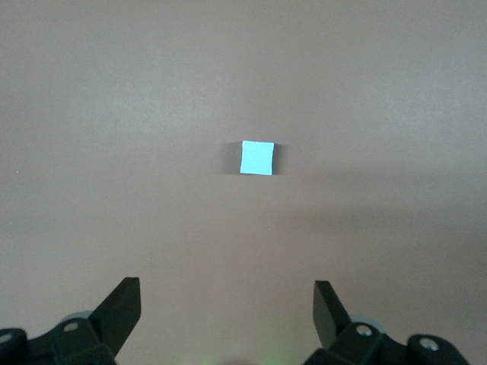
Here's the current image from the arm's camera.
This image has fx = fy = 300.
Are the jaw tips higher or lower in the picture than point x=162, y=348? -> Higher.
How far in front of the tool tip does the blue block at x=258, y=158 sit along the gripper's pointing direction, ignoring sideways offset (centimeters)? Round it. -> About 40 centimeters.
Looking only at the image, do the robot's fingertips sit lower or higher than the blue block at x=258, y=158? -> Lower.
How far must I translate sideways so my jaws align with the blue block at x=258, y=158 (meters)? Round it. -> Right: 0.03 meters.
